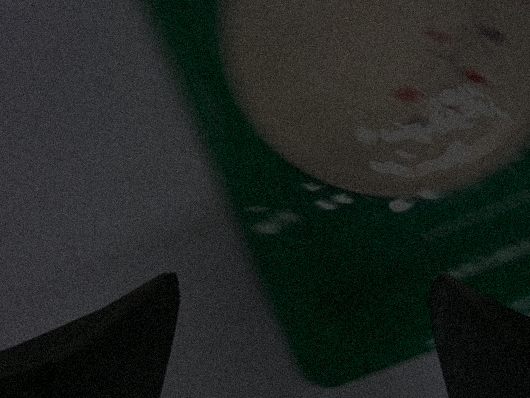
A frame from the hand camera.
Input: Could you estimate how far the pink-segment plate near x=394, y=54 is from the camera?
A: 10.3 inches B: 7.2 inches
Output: A: 10.3 inches
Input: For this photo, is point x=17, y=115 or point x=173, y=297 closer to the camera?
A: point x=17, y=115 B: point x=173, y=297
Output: B: point x=173, y=297
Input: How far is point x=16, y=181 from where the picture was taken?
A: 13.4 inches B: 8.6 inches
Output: A: 13.4 inches
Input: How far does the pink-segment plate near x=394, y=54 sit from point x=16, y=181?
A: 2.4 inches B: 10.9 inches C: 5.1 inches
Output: B: 10.9 inches
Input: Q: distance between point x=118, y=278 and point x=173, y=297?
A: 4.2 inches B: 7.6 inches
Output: B: 7.6 inches
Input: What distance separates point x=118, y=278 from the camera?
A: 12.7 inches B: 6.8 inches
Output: A: 12.7 inches
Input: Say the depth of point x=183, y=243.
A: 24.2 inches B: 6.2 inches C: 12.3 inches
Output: C: 12.3 inches
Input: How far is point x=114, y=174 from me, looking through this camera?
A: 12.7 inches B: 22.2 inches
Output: A: 12.7 inches
